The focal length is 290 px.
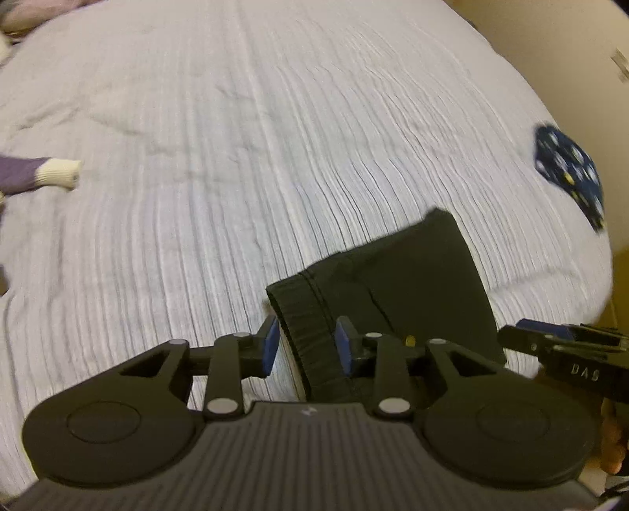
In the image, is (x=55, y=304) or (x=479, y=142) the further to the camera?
(x=479, y=142)

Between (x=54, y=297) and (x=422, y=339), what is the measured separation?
0.50m

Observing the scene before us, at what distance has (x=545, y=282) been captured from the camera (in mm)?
433

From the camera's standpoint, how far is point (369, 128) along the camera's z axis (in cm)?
49.6

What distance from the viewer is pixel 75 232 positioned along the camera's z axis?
0.34 m

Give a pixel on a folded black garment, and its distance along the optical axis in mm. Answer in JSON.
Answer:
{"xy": [393, 283], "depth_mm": 355}

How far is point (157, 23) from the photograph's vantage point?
21.74 inches

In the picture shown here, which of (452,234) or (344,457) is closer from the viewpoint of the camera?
(344,457)

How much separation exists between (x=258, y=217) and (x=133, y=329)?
0.732 feet

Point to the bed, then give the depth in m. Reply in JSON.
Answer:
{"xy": [236, 157], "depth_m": 0.439}

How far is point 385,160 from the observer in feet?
1.56

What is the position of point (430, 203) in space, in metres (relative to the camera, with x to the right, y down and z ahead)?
(0.202, -0.088, 0.456)

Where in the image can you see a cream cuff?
(43, 177)

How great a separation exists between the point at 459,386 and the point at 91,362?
39.7 cm

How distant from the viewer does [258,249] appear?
1.254ft

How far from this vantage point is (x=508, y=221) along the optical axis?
1.537ft

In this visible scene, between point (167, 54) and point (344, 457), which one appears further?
point (167, 54)

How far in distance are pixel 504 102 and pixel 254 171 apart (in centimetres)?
74.5

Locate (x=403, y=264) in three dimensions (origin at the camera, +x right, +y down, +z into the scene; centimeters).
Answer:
(12.2, 1.1, 36.6)

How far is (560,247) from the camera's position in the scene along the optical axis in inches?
18.48
